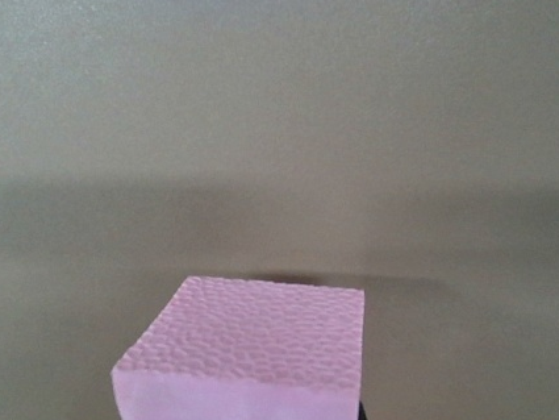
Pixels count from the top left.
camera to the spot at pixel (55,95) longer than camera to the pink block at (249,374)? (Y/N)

Y

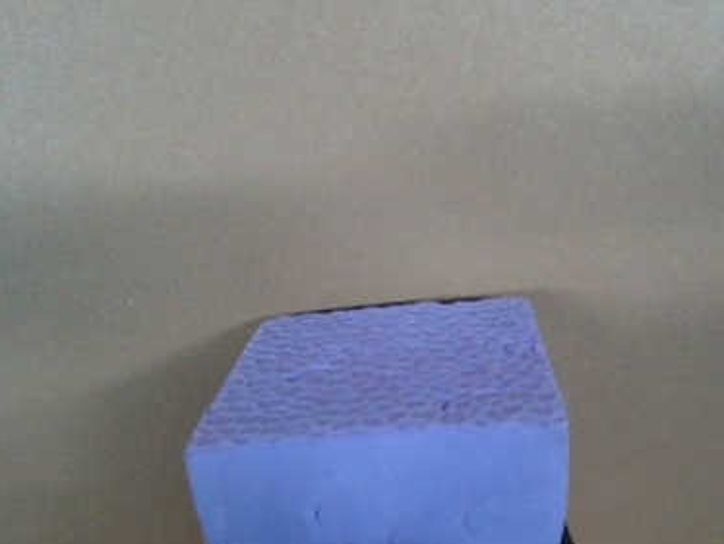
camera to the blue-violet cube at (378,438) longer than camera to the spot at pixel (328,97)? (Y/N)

N

